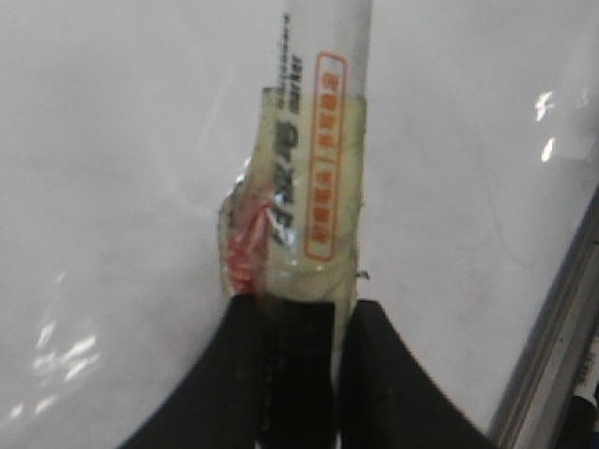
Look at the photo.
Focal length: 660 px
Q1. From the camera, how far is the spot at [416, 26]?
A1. 23.3 cm

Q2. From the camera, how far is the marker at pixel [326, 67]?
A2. 9.4 cm

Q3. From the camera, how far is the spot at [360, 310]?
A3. 10.9 cm

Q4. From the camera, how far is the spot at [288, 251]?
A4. 10.2 cm

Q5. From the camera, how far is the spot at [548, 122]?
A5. 26.2 cm

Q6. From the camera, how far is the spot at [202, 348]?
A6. 15.5 cm

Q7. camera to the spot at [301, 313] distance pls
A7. 10.4 cm

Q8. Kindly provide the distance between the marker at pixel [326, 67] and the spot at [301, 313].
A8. 3.8 cm

